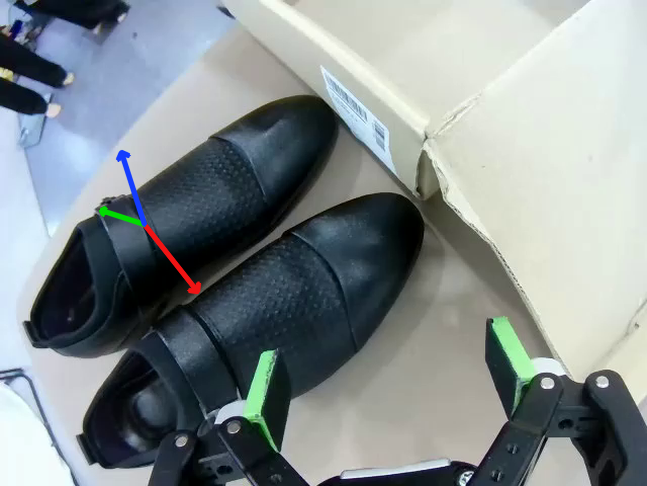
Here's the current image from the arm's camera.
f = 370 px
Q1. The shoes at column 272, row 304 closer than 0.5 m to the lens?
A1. Yes

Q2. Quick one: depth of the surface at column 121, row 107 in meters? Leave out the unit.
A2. 1.517

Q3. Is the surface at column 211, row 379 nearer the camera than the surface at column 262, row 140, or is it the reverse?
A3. surface at column 211, row 379

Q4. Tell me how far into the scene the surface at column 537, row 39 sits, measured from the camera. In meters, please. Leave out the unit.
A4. 0.226

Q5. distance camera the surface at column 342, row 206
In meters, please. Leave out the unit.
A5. 0.222

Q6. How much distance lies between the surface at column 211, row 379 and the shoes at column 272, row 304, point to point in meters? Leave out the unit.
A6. 0.053

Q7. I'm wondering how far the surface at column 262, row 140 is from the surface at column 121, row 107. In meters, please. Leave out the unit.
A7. 1.720

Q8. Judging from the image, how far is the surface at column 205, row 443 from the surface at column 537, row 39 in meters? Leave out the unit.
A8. 0.332

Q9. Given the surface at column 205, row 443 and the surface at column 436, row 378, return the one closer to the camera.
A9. surface at column 205, row 443

